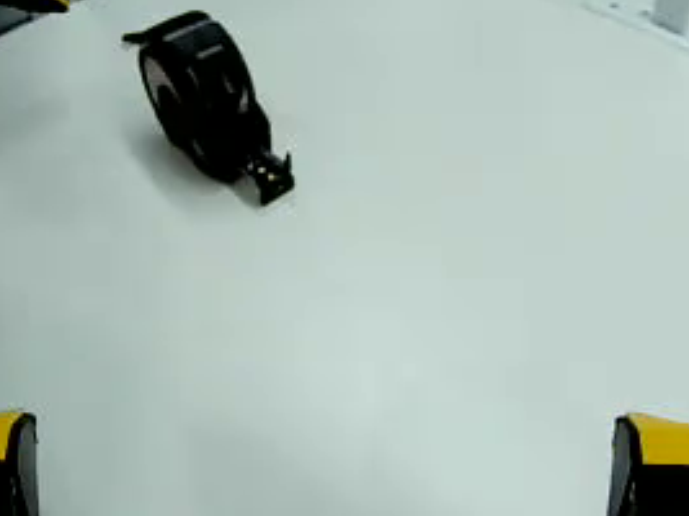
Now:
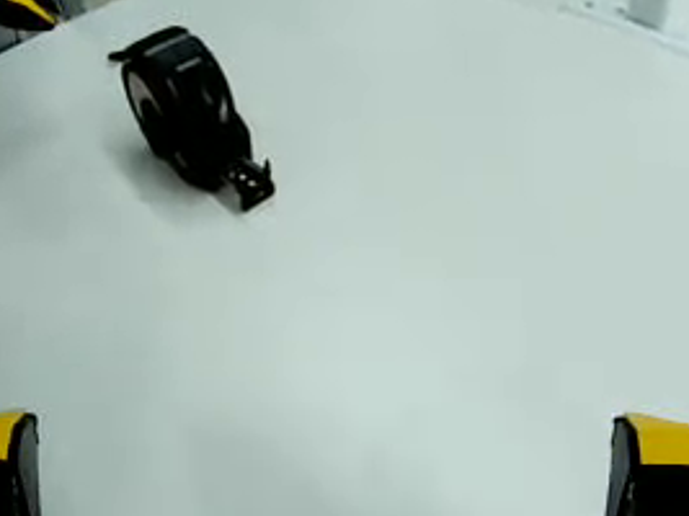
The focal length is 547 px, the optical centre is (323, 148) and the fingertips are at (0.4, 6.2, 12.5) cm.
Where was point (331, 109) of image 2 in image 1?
[352, 101]
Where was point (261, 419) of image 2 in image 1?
[272, 421]
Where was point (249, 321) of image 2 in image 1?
[262, 318]
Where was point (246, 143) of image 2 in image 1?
[266, 134]
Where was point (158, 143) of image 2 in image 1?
[174, 130]
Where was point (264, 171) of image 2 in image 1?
[284, 164]
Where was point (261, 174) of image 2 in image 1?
[281, 167]
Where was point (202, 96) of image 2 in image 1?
[223, 85]
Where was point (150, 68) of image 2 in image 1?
[169, 54]
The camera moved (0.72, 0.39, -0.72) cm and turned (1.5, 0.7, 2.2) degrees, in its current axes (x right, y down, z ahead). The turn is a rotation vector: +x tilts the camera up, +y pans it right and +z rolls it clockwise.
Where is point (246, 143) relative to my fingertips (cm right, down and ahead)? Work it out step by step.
In image 1: (266, 134)
Lens distortion: too large to triangulate
Depth ≈ 31.9 cm
Right of the camera = (x − centre x) × depth ÷ focal length = (246 − 323) × 31.9 ÷ 547 = -4.5 cm
Down from the camera = (y − centre y) × depth ÷ focal length = (143 − 148) × 31.9 ÷ 547 = -0.3 cm
From the fingertips = (right, down, depth) − fingertips = (-4.5, -0.3, 31.9) − (0.4, 6.2, 12.5) = (-4.9, -6.5, 19.4) cm
Between the fingers? no
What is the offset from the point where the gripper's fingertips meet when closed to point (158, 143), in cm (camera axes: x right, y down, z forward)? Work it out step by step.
In image 1: (174, 130)
Lens distortion: small
Without the rotation = (174, 130) rotated by (-1.5, -0.7, -2.2) degrees = (167, 150)
Disparity in x = 167 − 158 = 9 px, too small to triangulate
Depth ≈ 34.0 cm
Right of the camera ≈ -10.6 cm
Down from the camera ≈ -0.4 cm
From the fingertips = (right, down, depth) − fingertips = (-10.6, -0.4, 34.0) − (0.4, 6.2, 12.5) = (-11.0, -6.6, 21.5) cm
Between the fingers? no
